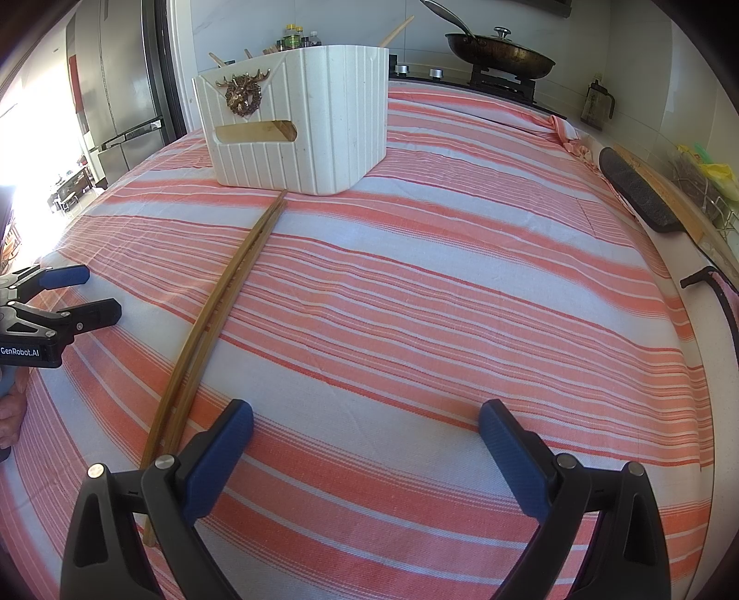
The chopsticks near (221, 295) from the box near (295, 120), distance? 0.134 meters.
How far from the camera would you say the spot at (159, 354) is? 0.125 meters.
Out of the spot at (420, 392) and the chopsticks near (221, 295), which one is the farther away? The chopsticks near (221, 295).
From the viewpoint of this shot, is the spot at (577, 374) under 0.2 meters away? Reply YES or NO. YES.
